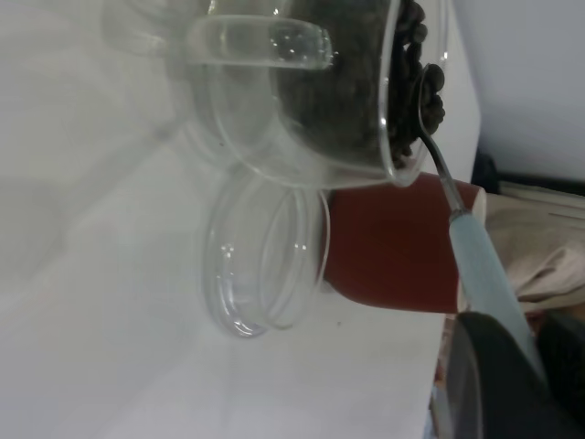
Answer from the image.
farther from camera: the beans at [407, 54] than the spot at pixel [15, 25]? Yes
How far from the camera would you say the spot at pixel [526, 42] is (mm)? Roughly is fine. Around 644 mm
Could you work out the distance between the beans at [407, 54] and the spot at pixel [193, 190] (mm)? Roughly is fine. Around 96 mm
